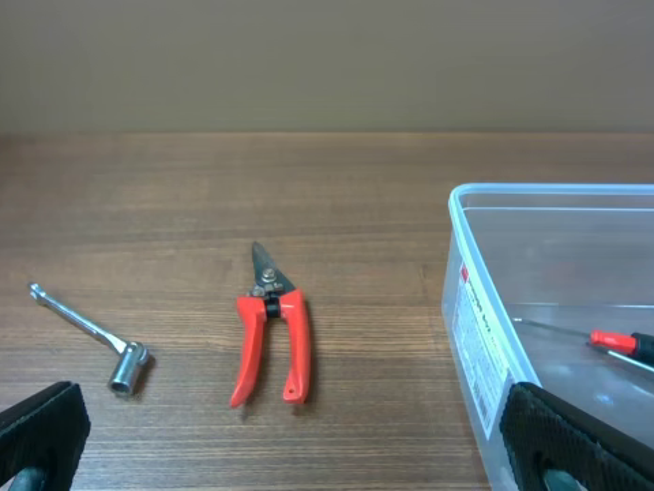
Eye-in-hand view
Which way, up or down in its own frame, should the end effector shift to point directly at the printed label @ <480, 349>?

down

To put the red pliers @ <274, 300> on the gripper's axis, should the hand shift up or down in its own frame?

down

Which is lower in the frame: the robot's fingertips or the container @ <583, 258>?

the robot's fingertips

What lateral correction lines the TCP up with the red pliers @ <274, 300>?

left 1.8 centimeters

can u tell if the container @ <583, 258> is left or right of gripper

right

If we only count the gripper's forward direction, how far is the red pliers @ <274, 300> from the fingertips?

~21.4 centimeters

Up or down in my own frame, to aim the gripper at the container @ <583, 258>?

down

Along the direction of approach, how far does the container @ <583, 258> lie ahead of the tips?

~20.4 centimeters

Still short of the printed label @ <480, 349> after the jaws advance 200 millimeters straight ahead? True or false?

false

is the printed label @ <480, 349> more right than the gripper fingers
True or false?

true

